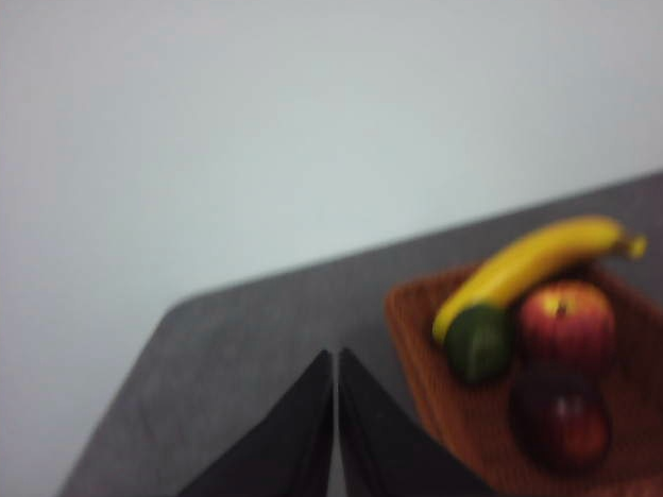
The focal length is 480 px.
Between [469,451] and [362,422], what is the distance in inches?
10.83

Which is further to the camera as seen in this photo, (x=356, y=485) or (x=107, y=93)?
(x=107, y=93)

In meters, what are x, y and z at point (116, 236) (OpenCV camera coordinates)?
(-0.323, -0.018, 0.731)

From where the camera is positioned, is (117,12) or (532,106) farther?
(532,106)

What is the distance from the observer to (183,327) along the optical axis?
0.69 metres

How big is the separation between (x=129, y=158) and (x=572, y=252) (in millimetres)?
580

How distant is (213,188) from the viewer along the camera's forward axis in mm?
717

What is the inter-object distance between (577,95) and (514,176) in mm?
146

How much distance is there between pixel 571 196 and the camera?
762mm

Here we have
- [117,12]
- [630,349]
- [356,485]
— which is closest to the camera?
[356,485]

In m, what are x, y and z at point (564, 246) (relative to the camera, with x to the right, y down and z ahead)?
(0.206, -0.001, 0.426)

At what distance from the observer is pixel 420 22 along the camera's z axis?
0.66 meters

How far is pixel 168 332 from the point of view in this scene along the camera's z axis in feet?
2.25

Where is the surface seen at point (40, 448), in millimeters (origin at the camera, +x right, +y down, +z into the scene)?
(-509, 351, 852)

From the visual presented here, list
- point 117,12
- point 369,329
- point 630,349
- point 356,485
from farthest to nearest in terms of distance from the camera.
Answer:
point 117,12 > point 369,329 > point 630,349 > point 356,485

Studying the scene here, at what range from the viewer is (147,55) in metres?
0.64

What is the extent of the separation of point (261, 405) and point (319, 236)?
335 mm

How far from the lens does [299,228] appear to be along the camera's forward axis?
2.472 feet

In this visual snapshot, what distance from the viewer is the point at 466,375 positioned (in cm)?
38.5

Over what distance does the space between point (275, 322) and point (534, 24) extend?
0.55m

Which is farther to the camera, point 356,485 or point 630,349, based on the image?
point 630,349

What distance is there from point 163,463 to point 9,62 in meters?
0.54

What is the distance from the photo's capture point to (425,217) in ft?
2.52
